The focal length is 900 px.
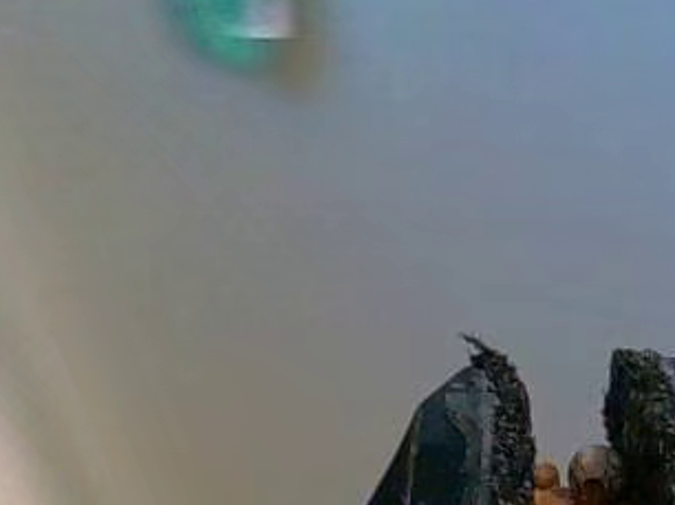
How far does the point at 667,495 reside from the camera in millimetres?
80

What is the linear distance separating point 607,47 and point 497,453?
0.593 feet

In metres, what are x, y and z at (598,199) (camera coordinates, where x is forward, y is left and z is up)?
(0.265, -0.079, 0.016)

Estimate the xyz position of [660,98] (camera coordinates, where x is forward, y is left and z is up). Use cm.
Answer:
(23.2, -8.6, 4.2)

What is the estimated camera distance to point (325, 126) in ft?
1.162

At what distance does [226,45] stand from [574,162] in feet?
0.476

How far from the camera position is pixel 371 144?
0.338 meters

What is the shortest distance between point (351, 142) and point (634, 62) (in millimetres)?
135

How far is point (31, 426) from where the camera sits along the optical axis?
97.3 cm

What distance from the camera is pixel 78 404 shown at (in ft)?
2.831

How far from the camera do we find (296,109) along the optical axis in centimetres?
36.4

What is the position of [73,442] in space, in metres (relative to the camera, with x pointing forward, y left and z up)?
(0.936, 0.258, -0.190)

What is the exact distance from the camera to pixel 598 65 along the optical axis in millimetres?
243

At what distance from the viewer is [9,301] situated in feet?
2.854

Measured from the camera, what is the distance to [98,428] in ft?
2.786
